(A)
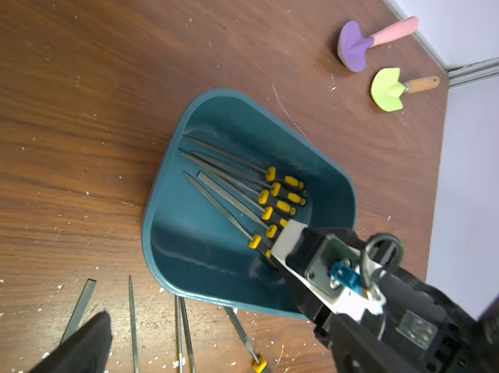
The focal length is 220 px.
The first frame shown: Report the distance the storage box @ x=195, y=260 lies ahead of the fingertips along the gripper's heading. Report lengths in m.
Approximately 0.127 m.
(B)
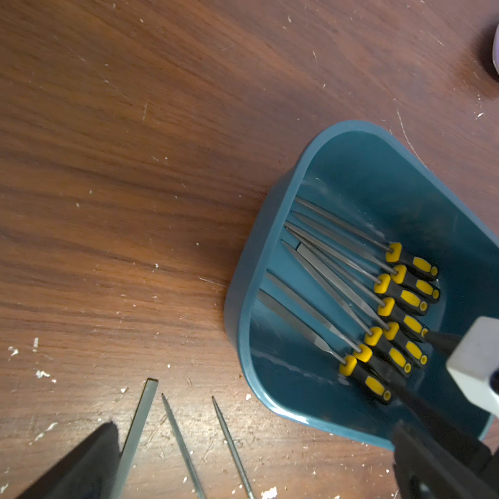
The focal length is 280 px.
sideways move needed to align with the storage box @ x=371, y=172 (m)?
About 0.085 m right, I think.
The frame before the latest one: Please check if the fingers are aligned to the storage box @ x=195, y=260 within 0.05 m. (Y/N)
N
